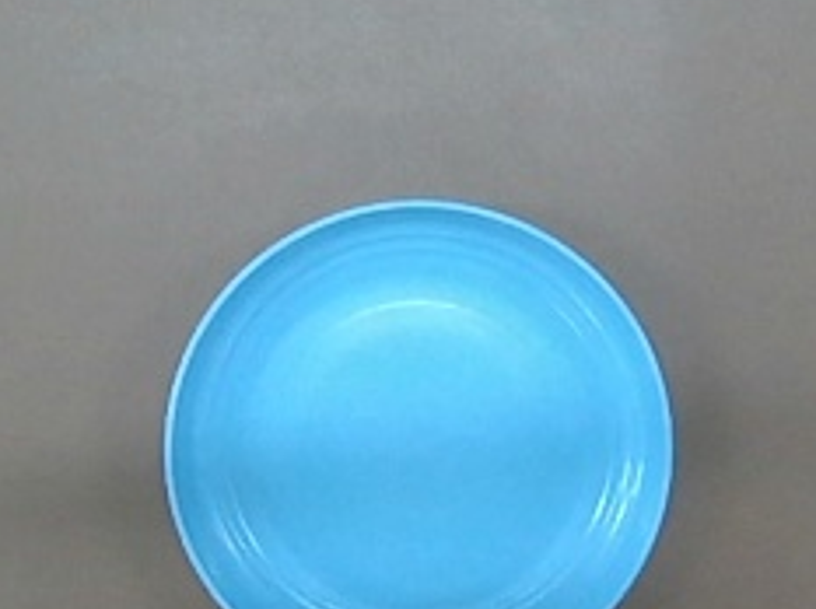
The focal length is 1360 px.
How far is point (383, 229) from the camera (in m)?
0.52
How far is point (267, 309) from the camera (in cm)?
53.1
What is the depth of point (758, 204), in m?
0.54
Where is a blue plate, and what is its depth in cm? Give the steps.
Location: (418, 425)
Opposite edges: (166, 448), (670, 448)
Size in pixels = 670 − 166 = 504 px
Physical size ≈ 19.6 cm
Distance = focal length × physical size ÷ size in pixels = 1360 × 19.6 ÷ 504 = 52.9 cm
